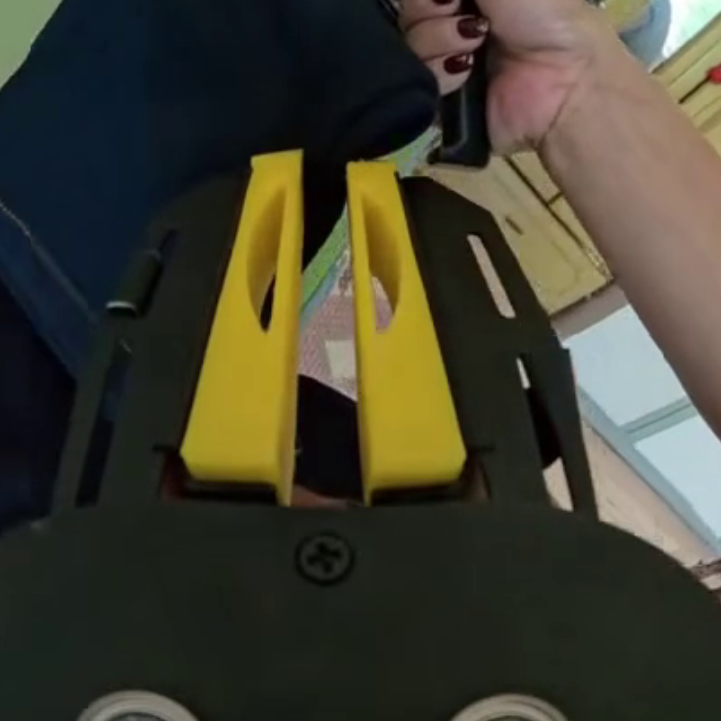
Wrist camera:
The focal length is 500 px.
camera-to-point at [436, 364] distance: 0.08 m
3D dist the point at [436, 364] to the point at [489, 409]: 0.01 m
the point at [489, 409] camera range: 0.08 m
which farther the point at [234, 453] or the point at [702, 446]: The point at [702, 446]
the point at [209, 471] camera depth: 0.07 m
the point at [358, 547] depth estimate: 0.06 m
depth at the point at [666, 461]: 2.48 m
